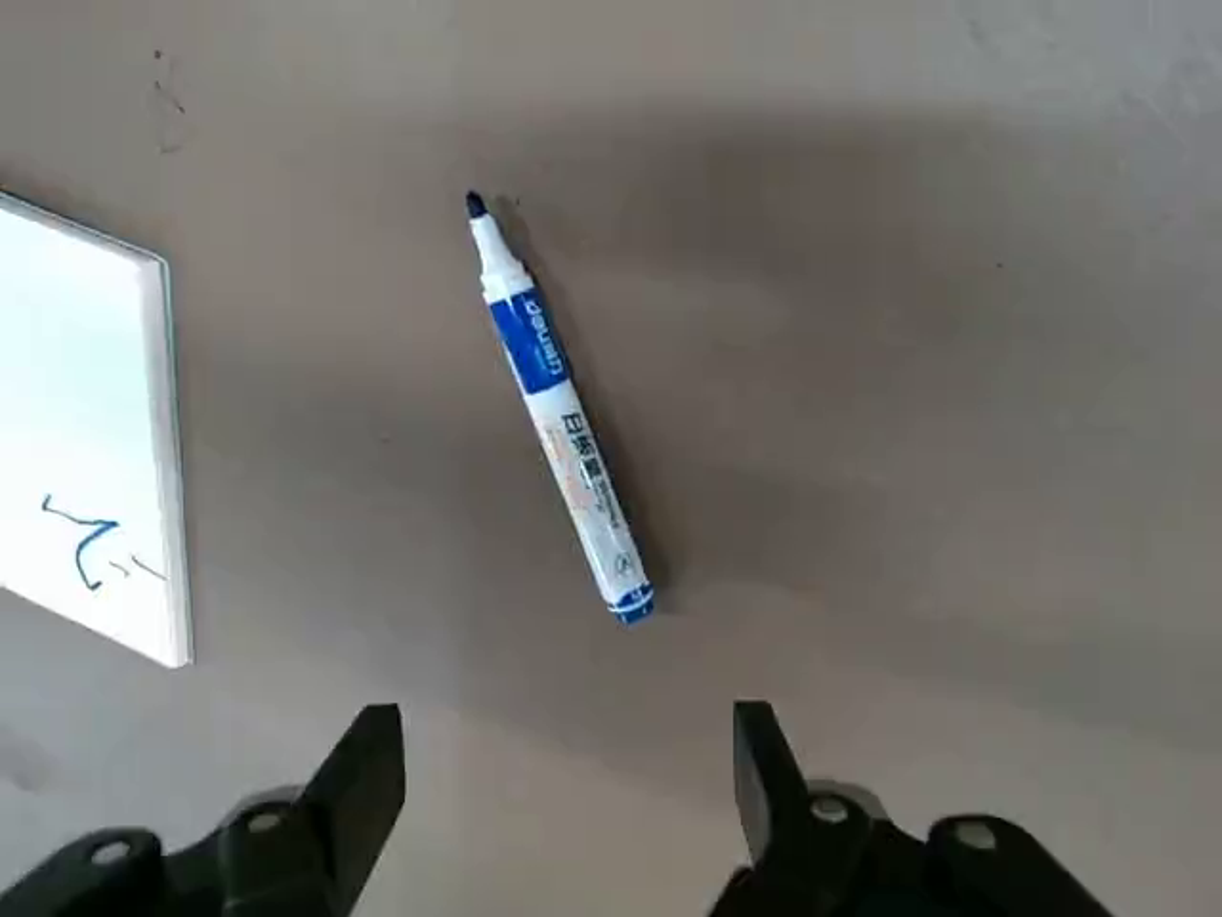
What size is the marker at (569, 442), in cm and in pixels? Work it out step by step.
Actual size ≈ 13.6 cm
Edges: (472, 192), (638, 619)
Size in pixels = √((638 − 472)² + (619 − 192)²) = 458 px
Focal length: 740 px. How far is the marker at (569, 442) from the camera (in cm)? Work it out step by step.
Depth = focal length × actual size / size in pixels = 740 × 13.6 / 458 = 22.0 cm
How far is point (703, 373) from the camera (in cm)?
20.7
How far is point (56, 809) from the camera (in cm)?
51.3
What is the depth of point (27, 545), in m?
0.366
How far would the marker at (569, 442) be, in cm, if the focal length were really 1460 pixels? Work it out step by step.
Depth = focal length × actual size / size in pixels = 1460 × 13.6 / 458 = 43.4 cm
